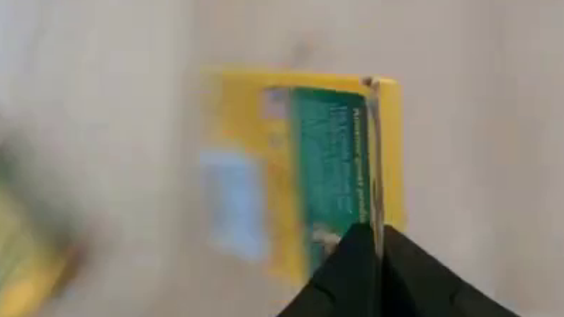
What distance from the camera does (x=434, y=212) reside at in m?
0.21

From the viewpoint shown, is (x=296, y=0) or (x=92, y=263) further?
(x=296, y=0)

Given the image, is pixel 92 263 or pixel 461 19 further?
pixel 461 19

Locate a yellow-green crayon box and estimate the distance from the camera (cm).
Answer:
[306,170], 13.0 cm

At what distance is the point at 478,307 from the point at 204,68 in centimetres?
17.6

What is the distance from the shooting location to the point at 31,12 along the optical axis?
217 millimetres

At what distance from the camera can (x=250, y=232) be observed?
203 millimetres

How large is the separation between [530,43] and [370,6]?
87 millimetres

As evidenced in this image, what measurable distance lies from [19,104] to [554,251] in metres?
0.25

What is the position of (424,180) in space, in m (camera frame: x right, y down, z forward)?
(0.067, 0.010, 0.211)

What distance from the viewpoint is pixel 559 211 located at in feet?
0.69

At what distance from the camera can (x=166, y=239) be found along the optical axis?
0.661 ft

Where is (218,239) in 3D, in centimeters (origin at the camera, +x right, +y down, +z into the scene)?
(-2.7, 3.5, 20.2)

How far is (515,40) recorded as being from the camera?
0.744ft

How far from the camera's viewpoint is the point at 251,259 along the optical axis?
201mm

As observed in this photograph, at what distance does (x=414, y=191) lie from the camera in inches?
8.26

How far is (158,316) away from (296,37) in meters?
0.14
